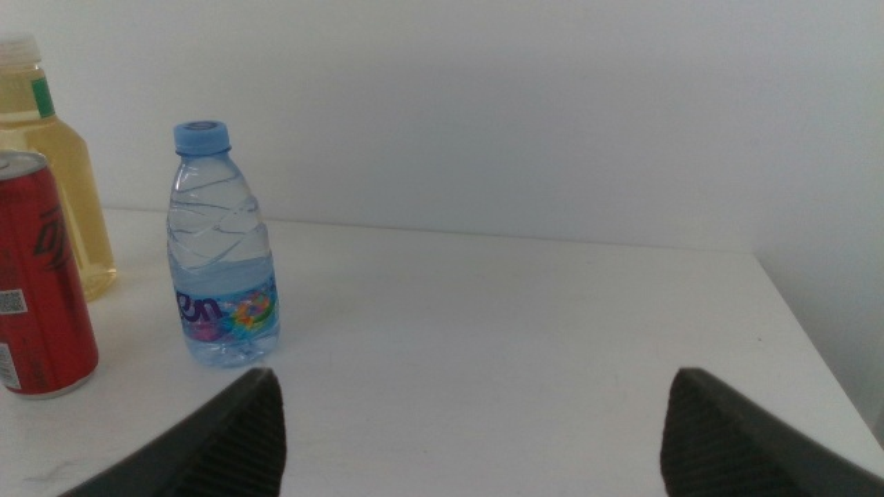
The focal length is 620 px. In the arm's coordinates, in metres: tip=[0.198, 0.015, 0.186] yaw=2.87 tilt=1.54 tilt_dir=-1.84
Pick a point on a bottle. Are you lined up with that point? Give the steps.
Bottle: pixel (216, 229)
Where the gripper would land if lowered straight down: below the picture
Offset right in the picture: about -0.150 m
Offset up in the picture: about 0.273 m
Picture right, in the arm's axes = (cos(yaw), sin(yaw)) = (cos(2.87), sin(2.87)) = (-0.963, 0.268)
Picture up, in the arm's axes = (-sin(yaw), cos(yaw)) = (-0.268, -0.963)
Move = offset right * picture right + offset up * picture up = -0.150 * (-0.963, 0.268) + 0.273 * (-0.268, -0.963) = (0.071, -0.303) m
New position = tip + move = (0.198, 0.015) + (0.071, -0.303) = (0.269, -0.288) m
Length of the move = sqrt(0.071^2 + (-0.303)^2) = 0.311 m
Lined up (within 0.02 m)? 0.311 >= 0.02, so no
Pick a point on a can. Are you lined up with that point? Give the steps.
Can: pixel (47, 337)
Where the gripper would land if lowered straight down: below the picture
Offset right in the picture: about -0.252 m
Offset up in the picture: about 0.243 m
Picture right, in the arm's axes = (cos(yaw), sin(yaw)) = (cos(2.87), sin(2.87)) = (-0.963, 0.268)
Picture up, in the arm's axes = (-sin(yaw), cos(yaw)) = (-0.268, -0.963)
Move = offset right * picture right + offset up * picture up = -0.252 * (-0.963, 0.268) + 0.243 * (-0.268, -0.963) = (0.178, -0.302) m
New position = tip + move = (0.198, 0.015) + (0.178, -0.302) = (0.376, -0.287) m
Length of the move = sqrt(0.178^2 + (-0.302)^2) = 0.351 m
Lined up (within 0.02 m)? 0.351 >= 0.02, so no
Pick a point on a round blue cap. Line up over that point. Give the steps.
Round blue cap: pixel (200, 135)
Where the gripper would land if lowered straight down: below the picture
Offset right in the picture: about -0.154 m
Offset up in the picture: about 0.280 m
Picture right, in the arm's axes = (cos(yaw), sin(yaw)) = (cos(2.87), sin(2.87)) = (-0.963, 0.268)
Picture up, in the arm's axes = (-sin(yaw), cos(yaw)) = (-0.268, -0.963)
Move = offset right * picture right + offset up * picture up = -0.154 * (-0.963, 0.268) + 0.280 * (-0.268, -0.963) = (0.073, -0.311) m
New position = tip + move = (0.198, 0.015) + (0.073, -0.311) = (0.271, -0.296) m
Length of the move = sqrt(0.073^2 + (-0.311)^2) = 0.319 m
Lined up already (within 0.02 m)? 0.319 >= 0.02, so no
